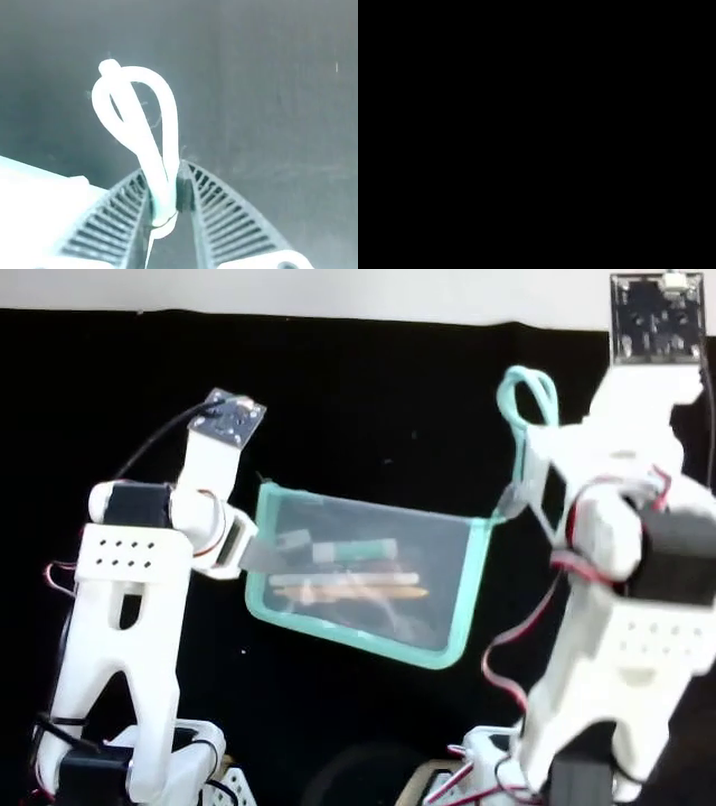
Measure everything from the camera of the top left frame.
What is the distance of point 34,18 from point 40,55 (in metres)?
0.053

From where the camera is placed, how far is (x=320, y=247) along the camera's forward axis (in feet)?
1.115

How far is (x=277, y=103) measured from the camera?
0.385 meters

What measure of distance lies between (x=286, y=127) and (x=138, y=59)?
200mm

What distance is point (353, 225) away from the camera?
1.139 feet

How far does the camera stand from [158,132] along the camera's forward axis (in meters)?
0.366

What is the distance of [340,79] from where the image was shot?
1.299 ft

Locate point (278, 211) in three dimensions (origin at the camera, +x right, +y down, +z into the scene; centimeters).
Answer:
(11.0, 8.5, 35.0)

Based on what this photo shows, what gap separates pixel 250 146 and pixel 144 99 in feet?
0.454

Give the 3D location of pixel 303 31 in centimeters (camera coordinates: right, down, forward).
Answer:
(16.7, -13.9, 41.3)

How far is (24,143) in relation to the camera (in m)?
0.364

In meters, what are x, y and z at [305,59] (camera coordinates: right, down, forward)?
(0.164, -0.098, 0.402)

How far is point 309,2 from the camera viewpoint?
1.398ft

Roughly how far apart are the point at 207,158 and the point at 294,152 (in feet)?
0.342

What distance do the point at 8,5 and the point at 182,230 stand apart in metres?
0.354

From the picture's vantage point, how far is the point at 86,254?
0.087 metres

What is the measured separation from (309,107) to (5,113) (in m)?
0.360

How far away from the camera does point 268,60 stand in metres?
0.400
